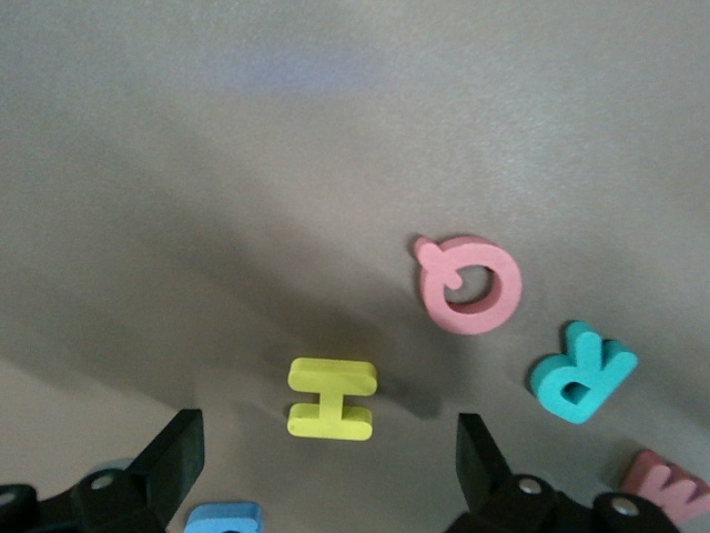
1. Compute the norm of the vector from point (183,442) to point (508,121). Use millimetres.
Approx. 140 mm.
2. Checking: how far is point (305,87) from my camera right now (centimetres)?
Approx. 12.5 cm.
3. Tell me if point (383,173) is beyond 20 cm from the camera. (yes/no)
No.
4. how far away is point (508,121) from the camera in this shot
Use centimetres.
Approx. 12.8 cm.
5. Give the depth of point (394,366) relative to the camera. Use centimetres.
Approx. 15.9 cm.
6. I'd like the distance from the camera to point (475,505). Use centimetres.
Approx. 12.3 cm.
